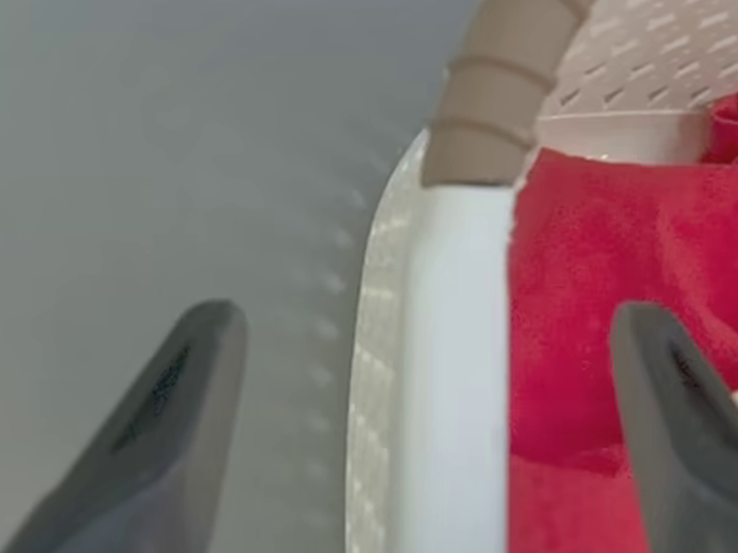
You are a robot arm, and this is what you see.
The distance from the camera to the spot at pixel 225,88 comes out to 23.0 cm.
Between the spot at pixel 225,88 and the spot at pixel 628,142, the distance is 9.7 cm.
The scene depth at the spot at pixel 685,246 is 17.2 cm.
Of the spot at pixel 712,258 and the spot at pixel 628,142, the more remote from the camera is the spot at pixel 628,142.
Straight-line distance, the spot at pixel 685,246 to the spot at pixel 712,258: 0.6 cm.
